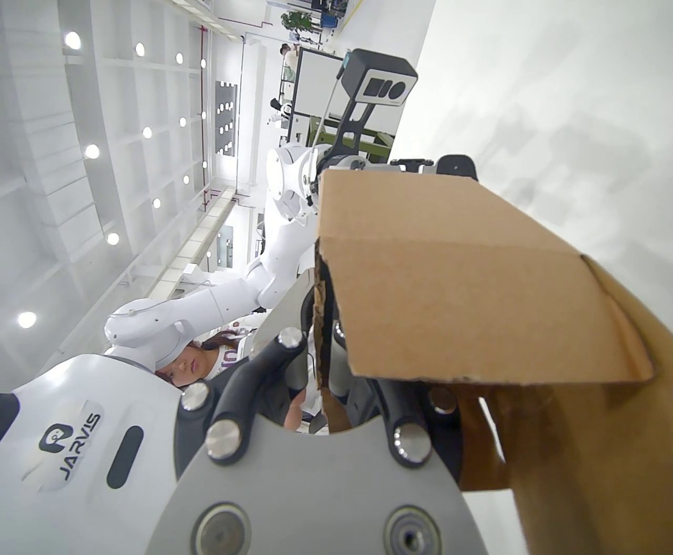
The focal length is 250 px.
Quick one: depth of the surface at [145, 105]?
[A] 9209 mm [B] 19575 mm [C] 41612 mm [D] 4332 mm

D

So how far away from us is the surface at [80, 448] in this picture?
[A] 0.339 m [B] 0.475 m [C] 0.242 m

C

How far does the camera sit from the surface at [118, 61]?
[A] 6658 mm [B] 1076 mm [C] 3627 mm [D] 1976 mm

C

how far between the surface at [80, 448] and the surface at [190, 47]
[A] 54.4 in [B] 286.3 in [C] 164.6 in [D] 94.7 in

B

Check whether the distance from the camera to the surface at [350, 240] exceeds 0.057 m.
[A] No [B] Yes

B

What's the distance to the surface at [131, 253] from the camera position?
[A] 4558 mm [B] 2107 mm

A

